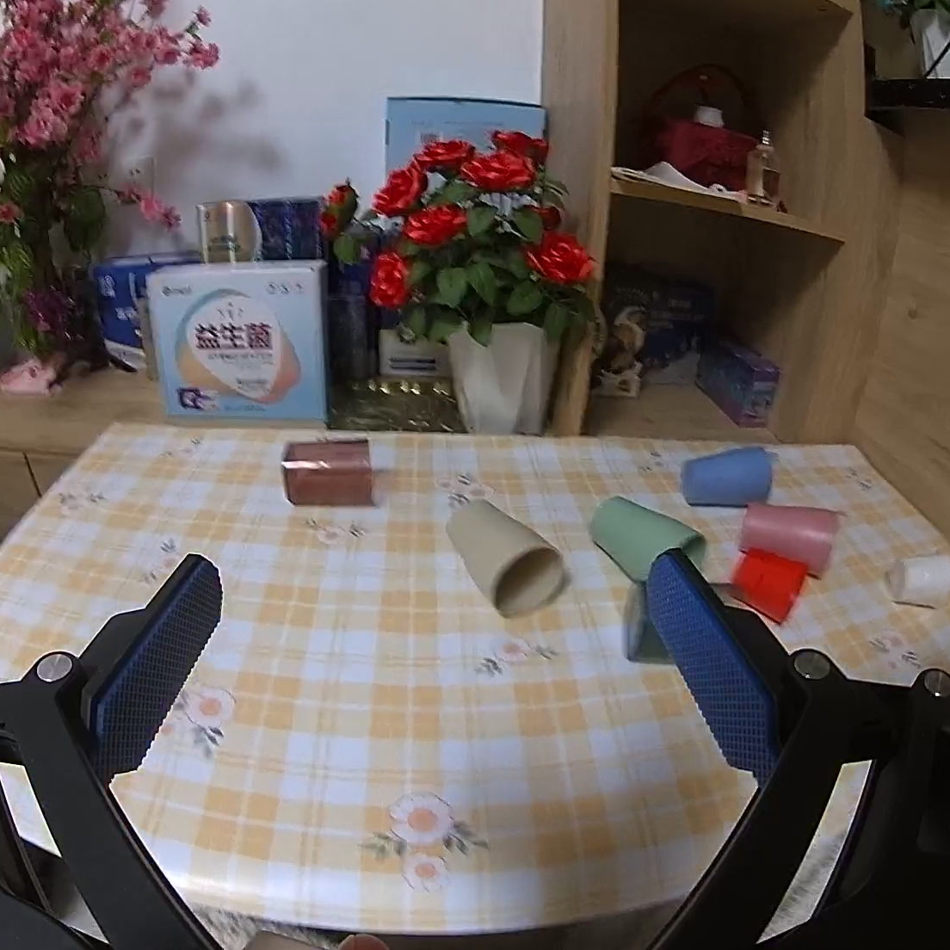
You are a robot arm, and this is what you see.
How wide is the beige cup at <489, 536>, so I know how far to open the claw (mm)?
65 mm

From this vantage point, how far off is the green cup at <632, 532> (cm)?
45.0 cm

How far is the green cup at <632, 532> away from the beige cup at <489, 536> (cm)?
13.6 cm

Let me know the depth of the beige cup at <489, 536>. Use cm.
43.8 cm

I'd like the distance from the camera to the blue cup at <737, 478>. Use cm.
54.3 cm

